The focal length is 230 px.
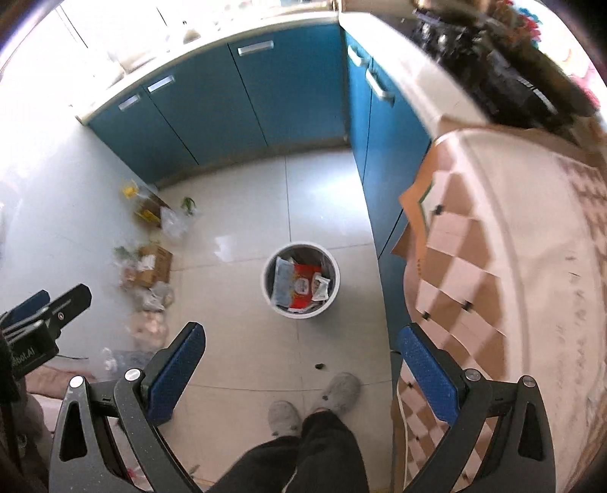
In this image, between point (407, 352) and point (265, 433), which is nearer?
point (407, 352)

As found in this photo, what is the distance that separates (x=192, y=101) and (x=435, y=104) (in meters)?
0.93

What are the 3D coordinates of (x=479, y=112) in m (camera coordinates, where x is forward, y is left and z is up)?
(0.233, -0.270, 0.219)

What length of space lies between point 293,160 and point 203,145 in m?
0.48

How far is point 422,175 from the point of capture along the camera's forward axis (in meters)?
0.30

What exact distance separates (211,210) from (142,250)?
16.92 inches

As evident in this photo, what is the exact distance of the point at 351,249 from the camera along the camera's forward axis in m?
0.99

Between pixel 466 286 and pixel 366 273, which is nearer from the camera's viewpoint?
pixel 466 286

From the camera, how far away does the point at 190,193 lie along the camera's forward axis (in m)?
1.25

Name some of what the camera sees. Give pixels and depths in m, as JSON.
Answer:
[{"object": "peach-and-cream checkered cloth", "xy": [467, 273], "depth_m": 0.215}, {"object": "white trash bin", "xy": [331, 300], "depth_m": 0.702}, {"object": "red wrapper", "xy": [304, 283], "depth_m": 0.802}]

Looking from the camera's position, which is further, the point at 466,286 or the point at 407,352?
the point at 466,286

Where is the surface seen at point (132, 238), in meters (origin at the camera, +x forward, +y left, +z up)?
(1.046, 0.918, 0.093)

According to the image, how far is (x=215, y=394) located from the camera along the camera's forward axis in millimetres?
874

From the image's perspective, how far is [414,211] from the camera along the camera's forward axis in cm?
34.4

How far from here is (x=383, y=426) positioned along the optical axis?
0.73 m

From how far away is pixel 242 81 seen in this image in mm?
725

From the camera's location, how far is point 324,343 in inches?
34.91

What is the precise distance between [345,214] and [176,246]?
88.4 centimetres
